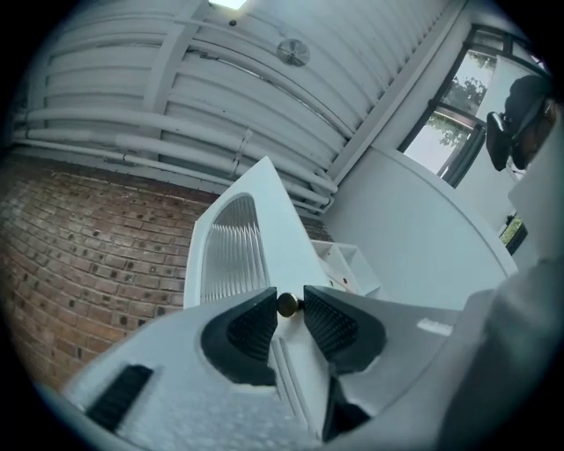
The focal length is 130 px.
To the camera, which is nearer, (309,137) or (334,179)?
(309,137)

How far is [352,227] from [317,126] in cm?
110.3

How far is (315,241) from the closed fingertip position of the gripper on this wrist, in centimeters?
58.3

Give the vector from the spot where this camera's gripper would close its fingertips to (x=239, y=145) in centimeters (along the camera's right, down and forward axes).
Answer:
(-30.6, -56.1, 66.5)

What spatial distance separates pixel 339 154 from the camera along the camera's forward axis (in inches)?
55.86

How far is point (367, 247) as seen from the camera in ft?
3.682

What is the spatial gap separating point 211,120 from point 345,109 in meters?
1.290

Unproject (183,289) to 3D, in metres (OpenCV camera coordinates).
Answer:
(-0.439, 0.290, 0.461)

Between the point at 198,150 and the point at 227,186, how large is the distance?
35.1 cm

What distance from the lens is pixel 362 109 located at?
1.054 m

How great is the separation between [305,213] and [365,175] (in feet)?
2.623

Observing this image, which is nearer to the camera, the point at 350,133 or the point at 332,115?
the point at 332,115

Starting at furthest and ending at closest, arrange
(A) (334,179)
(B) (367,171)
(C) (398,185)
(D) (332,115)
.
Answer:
(A) (334,179), (B) (367,171), (D) (332,115), (C) (398,185)

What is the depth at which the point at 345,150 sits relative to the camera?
1350 mm

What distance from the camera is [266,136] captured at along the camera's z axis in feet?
3.643

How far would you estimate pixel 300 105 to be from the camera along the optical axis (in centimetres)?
97.1

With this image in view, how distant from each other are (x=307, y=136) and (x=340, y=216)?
931 millimetres

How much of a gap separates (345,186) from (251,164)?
3.553 feet

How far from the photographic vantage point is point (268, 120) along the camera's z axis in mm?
1011

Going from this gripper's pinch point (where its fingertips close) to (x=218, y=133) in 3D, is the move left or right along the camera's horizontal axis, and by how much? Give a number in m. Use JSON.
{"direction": "left", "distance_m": 0.425}

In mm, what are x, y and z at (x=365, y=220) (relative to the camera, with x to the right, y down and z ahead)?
(791, -23, 1188)

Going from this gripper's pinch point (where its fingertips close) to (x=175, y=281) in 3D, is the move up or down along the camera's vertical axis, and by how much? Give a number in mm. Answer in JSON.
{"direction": "down", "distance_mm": 206}

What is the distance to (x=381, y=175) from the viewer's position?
109.8 centimetres

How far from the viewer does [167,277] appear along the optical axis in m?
0.449

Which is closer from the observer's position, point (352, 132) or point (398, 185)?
point (398, 185)

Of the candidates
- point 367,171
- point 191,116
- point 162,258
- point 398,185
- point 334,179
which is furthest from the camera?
point 334,179

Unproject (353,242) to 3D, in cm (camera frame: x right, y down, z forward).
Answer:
(70.2, 20.0, 125.3)
